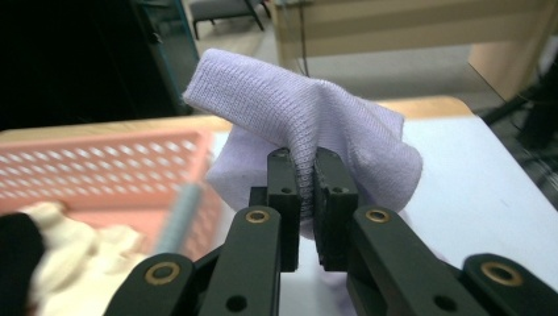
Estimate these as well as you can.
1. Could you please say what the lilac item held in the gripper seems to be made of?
It seems to be made of soft, knitted fabric.
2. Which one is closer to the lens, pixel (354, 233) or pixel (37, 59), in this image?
pixel (354, 233)
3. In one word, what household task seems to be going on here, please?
Laundry
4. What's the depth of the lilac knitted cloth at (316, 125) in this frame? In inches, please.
4.1 inches
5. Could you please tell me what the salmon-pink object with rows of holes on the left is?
It is a basket.
